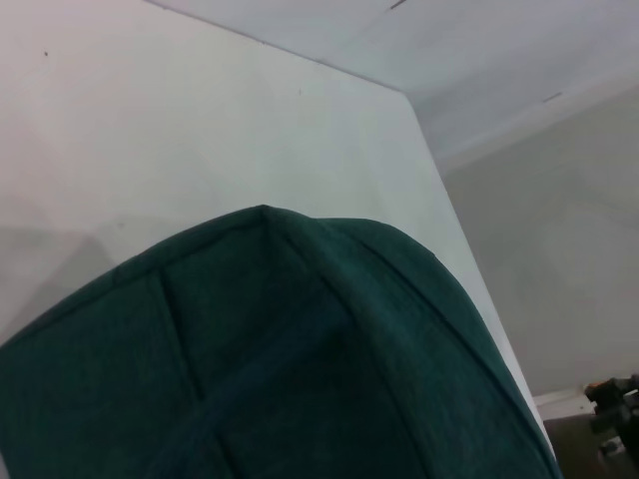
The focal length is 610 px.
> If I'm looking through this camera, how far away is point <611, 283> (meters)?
1.64m
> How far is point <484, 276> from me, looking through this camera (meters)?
1.81m
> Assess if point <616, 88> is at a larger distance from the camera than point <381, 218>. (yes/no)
yes
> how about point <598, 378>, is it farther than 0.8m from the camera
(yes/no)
yes
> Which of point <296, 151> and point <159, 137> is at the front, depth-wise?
point <159, 137>
